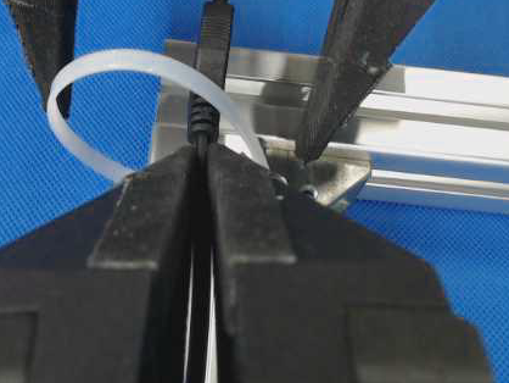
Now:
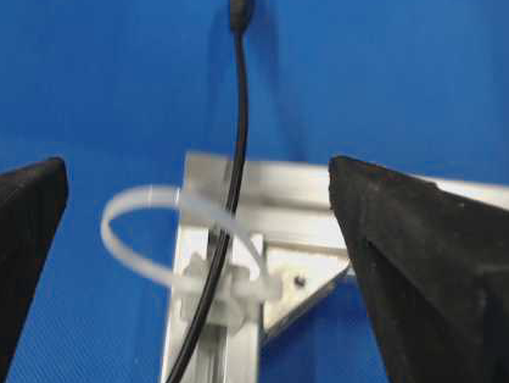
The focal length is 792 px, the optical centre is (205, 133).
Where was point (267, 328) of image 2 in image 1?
hidden
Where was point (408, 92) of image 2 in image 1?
out of view
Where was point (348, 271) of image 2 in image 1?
[366, 183]
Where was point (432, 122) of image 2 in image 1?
[464, 16]
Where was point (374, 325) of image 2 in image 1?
on the gripper
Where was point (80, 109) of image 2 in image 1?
out of view
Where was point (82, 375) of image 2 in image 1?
hidden
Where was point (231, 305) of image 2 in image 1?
hidden
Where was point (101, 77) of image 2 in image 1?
out of view
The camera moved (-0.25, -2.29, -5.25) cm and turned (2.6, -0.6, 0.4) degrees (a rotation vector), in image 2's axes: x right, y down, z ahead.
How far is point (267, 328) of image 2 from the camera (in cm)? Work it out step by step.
In image 1: hidden, so can't triangulate
Depth ≈ 24.0 cm
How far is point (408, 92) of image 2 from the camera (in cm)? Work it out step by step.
In image 1: out of view, so can't triangulate
Depth ≈ 32.1 cm
